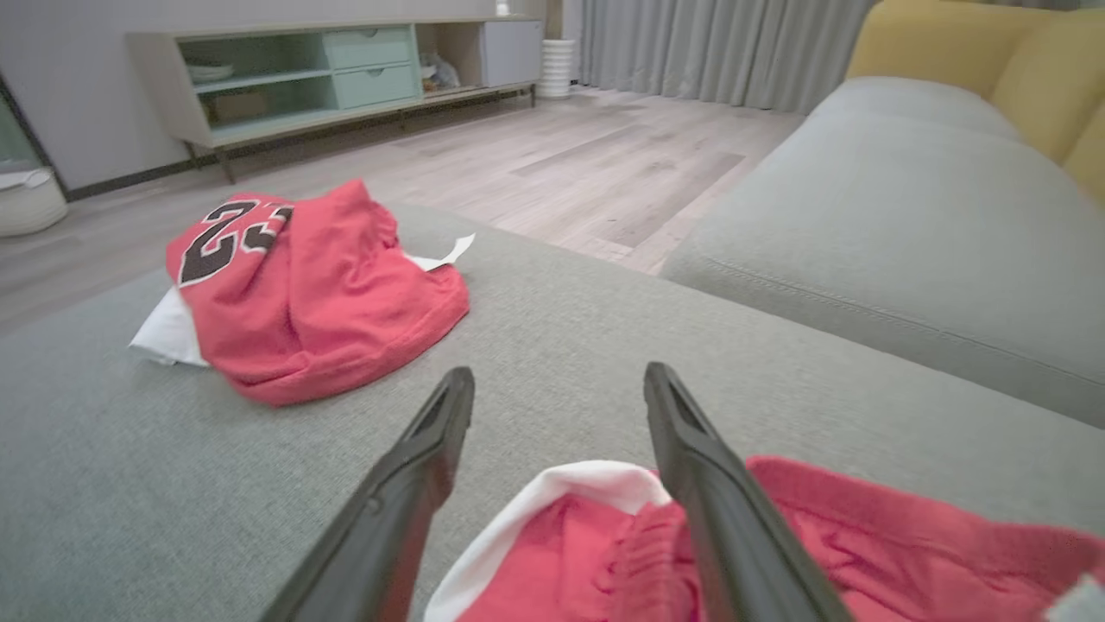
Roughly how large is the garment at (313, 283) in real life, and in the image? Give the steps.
Actual span ≈ 13.0 cm
Opposite edges: (196, 331), (401, 248)
Span in pixels = √((401 - 196)² + (331 - 248)²) = 221 px
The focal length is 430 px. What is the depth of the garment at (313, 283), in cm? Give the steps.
Distance from the camera = focal length · actual span / span in pixels = 430 · 13.0 / 221 = 25.3 cm
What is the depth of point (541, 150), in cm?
198.2
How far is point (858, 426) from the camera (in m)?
0.222
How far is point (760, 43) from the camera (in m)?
2.773
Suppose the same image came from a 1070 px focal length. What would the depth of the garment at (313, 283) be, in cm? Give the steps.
Distance from the camera = focal length · actual span / span in pixels = 1070 · 13.0 / 221 = 62.9 cm
